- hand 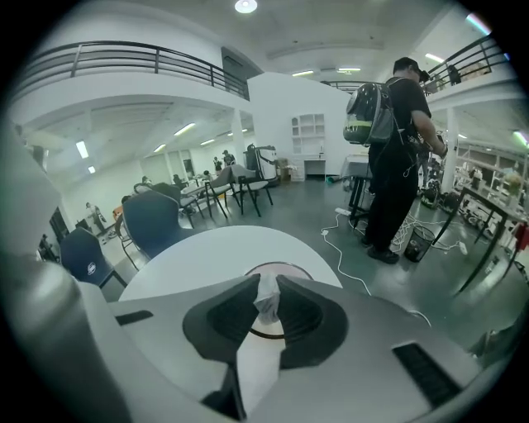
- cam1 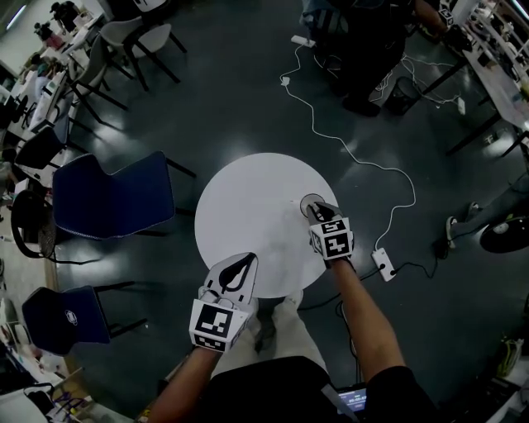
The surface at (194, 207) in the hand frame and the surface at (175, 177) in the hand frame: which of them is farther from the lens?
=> the surface at (175, 177) in the hand frame
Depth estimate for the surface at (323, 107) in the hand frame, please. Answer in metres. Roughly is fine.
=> about 3.6 m
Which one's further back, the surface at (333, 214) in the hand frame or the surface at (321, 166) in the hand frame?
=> the surface at (321, 166) in the hand frame
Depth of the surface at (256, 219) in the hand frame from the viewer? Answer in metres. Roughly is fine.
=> about 2.4 m
